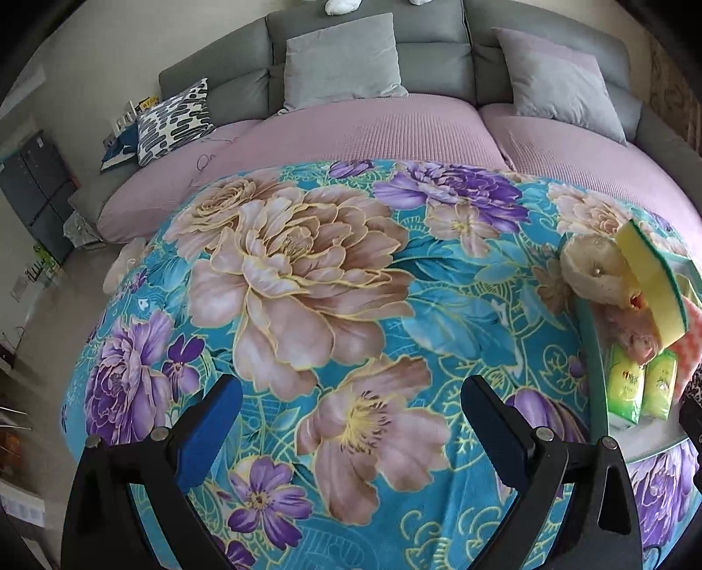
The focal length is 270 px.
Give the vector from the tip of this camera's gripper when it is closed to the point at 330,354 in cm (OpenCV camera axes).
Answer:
(-1.6, 0.8, 9.0)

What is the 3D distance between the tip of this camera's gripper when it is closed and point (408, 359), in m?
0.09

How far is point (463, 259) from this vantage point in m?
0.25

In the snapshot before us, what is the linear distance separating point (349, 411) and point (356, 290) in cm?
10.9

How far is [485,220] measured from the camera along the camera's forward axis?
10.68 inches

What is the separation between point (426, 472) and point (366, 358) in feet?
0.33

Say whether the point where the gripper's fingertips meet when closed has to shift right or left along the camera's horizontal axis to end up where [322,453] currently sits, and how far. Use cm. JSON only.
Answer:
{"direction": "left", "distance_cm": 2.0}

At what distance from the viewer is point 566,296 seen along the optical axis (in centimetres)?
20.0

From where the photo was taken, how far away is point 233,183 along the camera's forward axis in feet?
1.41

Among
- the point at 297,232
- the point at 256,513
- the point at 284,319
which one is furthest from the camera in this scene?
the point at 297,232

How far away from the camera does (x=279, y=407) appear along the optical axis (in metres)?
0.20

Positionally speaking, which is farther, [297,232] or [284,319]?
[297,232]

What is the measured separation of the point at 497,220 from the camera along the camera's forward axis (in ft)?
0.88

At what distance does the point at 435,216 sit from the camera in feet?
0.94

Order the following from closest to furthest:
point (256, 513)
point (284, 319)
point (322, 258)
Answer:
point (256, 513) → point (284, 319) → point (322, 258)

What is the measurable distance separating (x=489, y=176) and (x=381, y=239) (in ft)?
0.68

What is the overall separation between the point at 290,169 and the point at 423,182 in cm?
23.1

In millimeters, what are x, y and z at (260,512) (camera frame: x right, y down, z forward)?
(-67, 159, 149)

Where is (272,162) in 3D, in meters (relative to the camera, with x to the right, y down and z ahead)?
(-0.155, -0.280, 0.472)

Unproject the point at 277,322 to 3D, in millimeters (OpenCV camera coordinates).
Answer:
(-68, 19, 248)

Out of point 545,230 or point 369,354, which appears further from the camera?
point 545,230

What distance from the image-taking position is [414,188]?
324 mm

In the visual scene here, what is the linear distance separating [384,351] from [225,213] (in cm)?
31.8

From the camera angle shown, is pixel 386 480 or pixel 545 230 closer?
pixel 386 480

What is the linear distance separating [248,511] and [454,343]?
8.37 inches

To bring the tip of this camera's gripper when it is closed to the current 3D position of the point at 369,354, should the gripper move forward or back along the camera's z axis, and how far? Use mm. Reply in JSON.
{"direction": "forward", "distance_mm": 81}

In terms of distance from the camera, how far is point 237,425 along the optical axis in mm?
195
